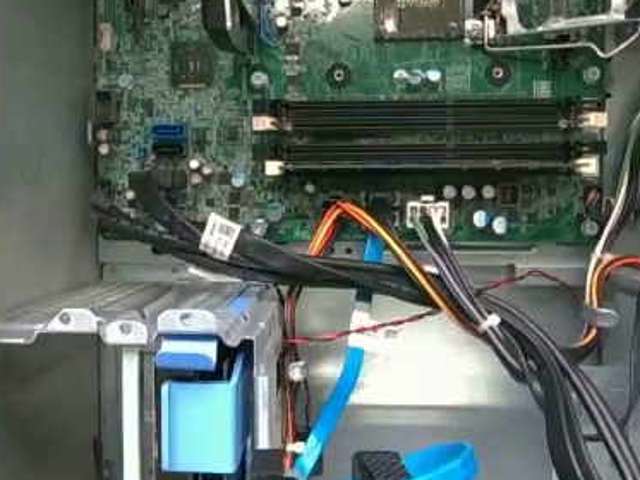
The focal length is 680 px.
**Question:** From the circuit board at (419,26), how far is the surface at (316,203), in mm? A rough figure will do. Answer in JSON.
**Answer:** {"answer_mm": 97}

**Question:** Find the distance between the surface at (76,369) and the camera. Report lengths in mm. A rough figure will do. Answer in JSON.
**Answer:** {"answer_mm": 319}

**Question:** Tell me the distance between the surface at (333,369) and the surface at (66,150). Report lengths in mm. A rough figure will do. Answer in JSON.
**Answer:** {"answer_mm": 168}

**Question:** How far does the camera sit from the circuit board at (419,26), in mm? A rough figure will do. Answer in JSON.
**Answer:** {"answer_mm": 322}

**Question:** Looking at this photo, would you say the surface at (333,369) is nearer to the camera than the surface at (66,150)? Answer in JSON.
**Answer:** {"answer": false}

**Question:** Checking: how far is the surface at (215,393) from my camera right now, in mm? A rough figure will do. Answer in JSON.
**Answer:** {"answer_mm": 195}

